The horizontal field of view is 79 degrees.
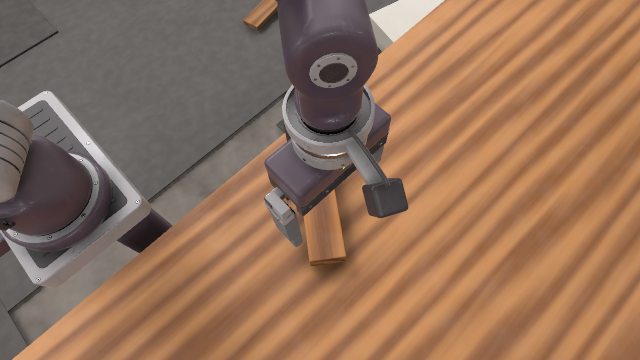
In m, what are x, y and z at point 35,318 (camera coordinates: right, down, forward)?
(-1.016, 0.495, 1.386)

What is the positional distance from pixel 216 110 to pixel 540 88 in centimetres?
131.1

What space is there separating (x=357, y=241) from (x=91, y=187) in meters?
0.406

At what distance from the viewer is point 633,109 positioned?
76.2 cm

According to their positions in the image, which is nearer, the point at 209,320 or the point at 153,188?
the point at 209,320

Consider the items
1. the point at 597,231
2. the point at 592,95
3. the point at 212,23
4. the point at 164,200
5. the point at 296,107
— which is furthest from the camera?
the point at 212,23

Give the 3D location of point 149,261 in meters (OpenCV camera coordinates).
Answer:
(-0.292, 0.140, 0.664)

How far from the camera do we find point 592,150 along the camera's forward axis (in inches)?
28.63

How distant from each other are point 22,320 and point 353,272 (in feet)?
4.539

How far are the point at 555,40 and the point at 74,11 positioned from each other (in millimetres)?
2218

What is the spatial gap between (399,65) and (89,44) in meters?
1.757

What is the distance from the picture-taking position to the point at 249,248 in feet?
2.193

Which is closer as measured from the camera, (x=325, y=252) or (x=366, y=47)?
(x=366, y=47)

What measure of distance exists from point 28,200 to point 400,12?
5.673 feet

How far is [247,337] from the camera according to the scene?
0.608m

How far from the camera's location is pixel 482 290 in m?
0.627

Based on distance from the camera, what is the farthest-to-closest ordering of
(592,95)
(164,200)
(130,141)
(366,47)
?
1. (130,141)
2. (164,200)
3. (592,95)
4. (366,47)

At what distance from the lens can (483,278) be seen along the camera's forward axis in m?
0.635

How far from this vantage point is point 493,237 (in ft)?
2.175

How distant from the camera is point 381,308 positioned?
620 mm

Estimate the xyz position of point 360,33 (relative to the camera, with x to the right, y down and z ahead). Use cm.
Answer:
(2.1, -7.7, 20.3)

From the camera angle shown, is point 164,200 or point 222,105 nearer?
point 164,200

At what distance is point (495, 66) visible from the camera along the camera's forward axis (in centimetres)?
81.8
